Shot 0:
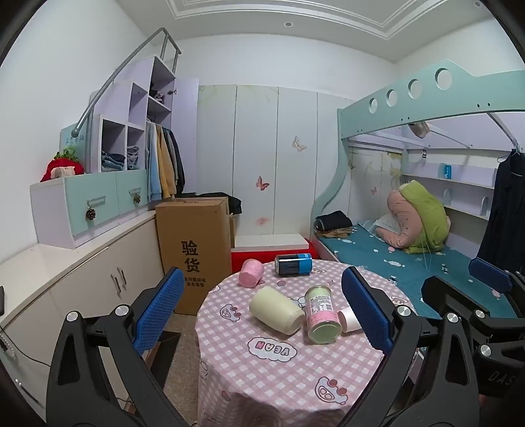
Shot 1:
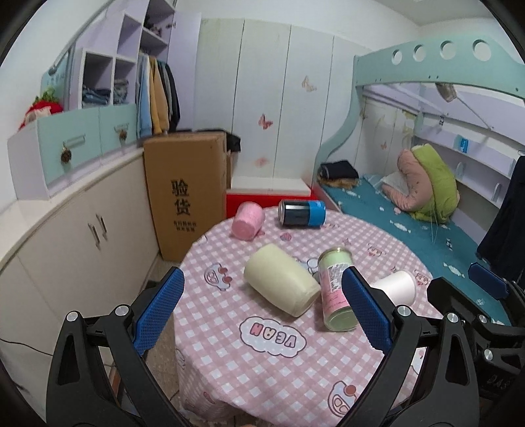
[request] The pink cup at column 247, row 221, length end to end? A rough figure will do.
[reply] Best guess, 9 cm.
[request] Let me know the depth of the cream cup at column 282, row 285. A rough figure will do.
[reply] Somewhere near 27 cm.
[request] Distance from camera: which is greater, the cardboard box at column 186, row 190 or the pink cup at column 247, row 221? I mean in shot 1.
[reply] The cardboard box, by depth.
